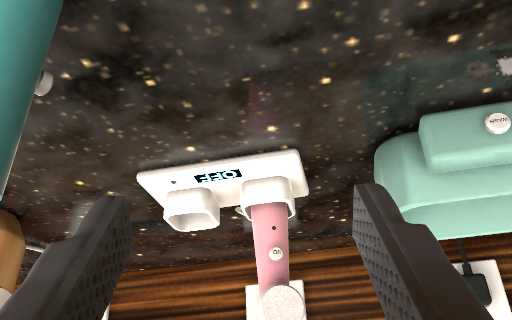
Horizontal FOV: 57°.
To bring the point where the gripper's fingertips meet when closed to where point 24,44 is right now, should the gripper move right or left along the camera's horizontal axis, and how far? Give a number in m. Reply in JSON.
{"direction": "left", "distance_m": 0.096}

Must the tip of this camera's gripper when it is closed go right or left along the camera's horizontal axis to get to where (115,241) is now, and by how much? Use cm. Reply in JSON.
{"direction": "left", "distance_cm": 3.9}

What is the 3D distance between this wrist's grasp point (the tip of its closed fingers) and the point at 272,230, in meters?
0.280

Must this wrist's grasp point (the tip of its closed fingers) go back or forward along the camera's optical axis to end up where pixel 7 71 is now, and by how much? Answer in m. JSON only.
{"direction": "forward", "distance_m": 0.031}

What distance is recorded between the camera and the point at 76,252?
124 millimetres

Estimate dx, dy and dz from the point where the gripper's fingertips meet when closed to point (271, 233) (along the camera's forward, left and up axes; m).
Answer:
(0.274, -0.020, -0.050)

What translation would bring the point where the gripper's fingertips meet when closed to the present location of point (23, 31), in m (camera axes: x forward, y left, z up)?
(0.043, 0.097, 0.076)

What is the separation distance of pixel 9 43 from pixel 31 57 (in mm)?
10

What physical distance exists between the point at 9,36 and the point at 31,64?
0.014m

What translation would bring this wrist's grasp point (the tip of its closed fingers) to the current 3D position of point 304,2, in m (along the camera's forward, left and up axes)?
(0.121, -0.035, 0.115)

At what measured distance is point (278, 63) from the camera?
33.1 centimetres

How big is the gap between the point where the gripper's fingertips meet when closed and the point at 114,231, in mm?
43

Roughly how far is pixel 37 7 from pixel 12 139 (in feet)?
0.221

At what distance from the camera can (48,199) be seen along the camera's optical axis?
1.650 ft

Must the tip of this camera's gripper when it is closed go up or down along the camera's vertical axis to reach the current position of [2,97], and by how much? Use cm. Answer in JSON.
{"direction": "up", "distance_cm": 4.4}

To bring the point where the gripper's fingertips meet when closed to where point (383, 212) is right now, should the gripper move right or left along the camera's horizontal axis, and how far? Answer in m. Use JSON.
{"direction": "right", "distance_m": 0.043}

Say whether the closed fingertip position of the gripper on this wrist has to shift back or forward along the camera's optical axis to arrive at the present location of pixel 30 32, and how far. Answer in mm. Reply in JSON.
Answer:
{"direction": "forward", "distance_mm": 46}

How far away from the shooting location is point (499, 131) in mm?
357

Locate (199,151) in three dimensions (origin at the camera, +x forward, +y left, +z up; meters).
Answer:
(0.431, 0.052, 0.008)

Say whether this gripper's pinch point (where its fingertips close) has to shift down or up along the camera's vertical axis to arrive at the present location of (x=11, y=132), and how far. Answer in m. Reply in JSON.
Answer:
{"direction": "up", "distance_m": 0.030}
